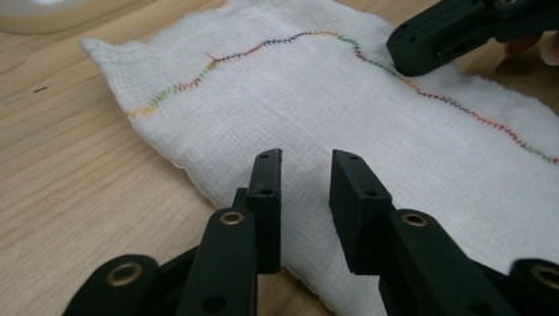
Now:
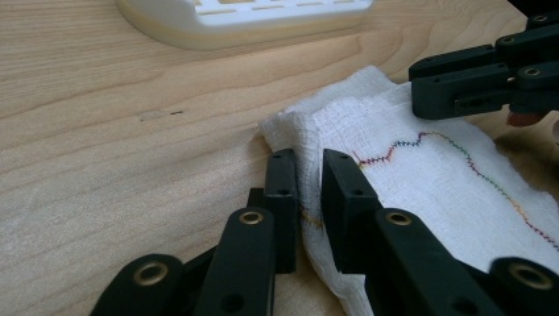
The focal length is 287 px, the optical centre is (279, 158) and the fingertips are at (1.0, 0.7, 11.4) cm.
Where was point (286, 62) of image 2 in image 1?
[153, 17]
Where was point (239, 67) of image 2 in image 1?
[102, 35]
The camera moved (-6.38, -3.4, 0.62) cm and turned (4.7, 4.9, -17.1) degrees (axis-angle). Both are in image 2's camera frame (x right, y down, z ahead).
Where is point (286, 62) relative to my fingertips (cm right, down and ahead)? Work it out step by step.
Match in image 1: (153, 17)
Lens distortion: small
Corrected for the turn = (153, 17) rotated by (-4.7, -4.9, 17.1) degrees = (173, 7)
Disparity in x = 173 − 286 = -113 px
Pixels from centre = 173 − 279 = -106 px
Depth = (focal length × move right − pixels from centre × move ahead) / disparity = (287 × (-6.38) − (-106) × 0.62) / (-113) = (-1831.06 − (-65.72)) / (-113) = -1765.34 / (-113) = 15.6 cm
Right of the camera = (x − centre x) × depth / focal length = (286 − 279) × 15.6 / 287 = 0.4 cm
Down from the camera = (y − centre y) × depth / focal length = (62 − 158) × 15.6 / 287 = -5.2 cm
From the fingertips = (right, down, depth) − fingertips = (0.4, -5.2, 15.6) − (1.0, 0.7, 11.4) = (-0.6, -5.9, 4.2) cm
Is that point where the fingertips would close? no
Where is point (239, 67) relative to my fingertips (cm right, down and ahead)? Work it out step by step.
Match in image 1: (102, 35)
Lens distortion: small
Corrected for the turn = (102, 35) rotated by (-4.7, -4.9, 17.1) degrees = (117, 6)
Disparity in x = 117 − 239 = -122 px
Pixels from centre = 117 − 279 = -162 px
Depth = (focal length × move right − pixels from centre × move ahead) / disparity = (287 × (-6.38) − (-162) × 0.62) / (-122) = (-1831.06 − (-100.44)) / (-122) = -1730.62 / (-122) = 14.2 cm
Right of the camera = (x − centre x) × depth / focal length = (239 − 279) × 14.2 / 287 = -2.0 cm
Down from the camera = (y − centre y) × depth / focal length = (67 − 158) × 14.2 / 287 = -4.5 cm
From the fingertips = (right, down, depth) − fingertips = (-2.0, -4.5, 14.2) − (1.0, 0.7, 11.4) = (-3.0, -5.2, 2.8) cm
Is that point where the fingertips would close? no
